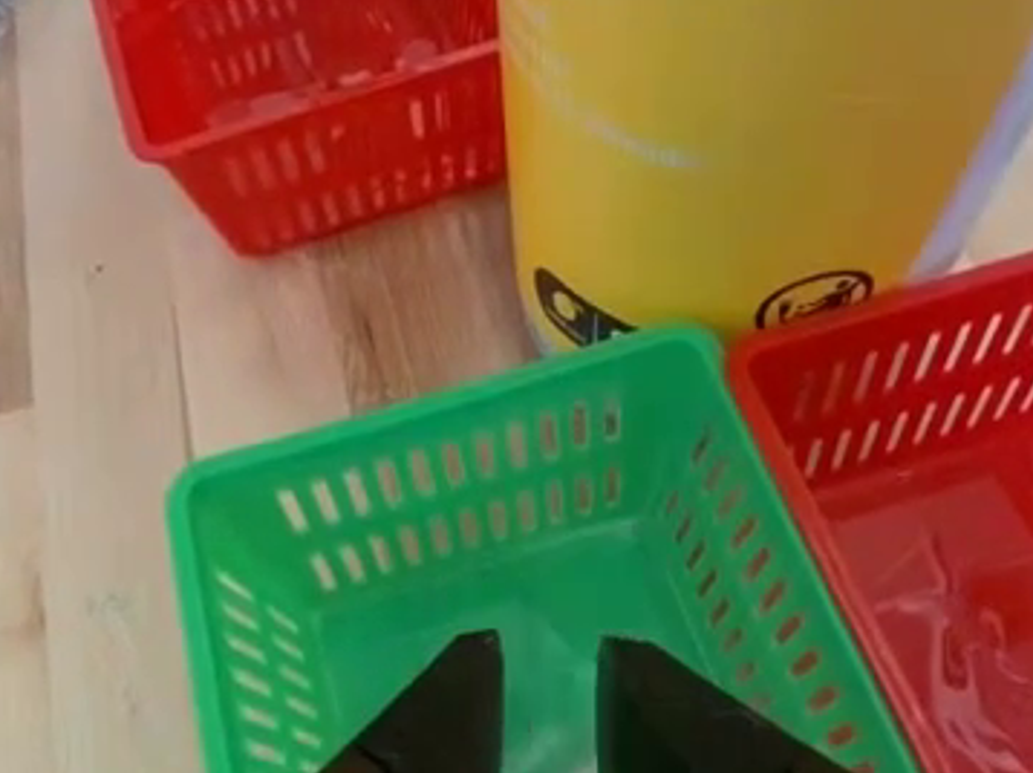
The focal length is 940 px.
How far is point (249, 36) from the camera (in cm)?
32.1
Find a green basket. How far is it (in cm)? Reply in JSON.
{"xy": [546, 506], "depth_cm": 22.5}
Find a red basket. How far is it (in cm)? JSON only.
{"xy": [289, 64], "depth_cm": 31.4}
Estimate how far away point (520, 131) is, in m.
0.193
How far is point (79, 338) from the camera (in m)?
0.273
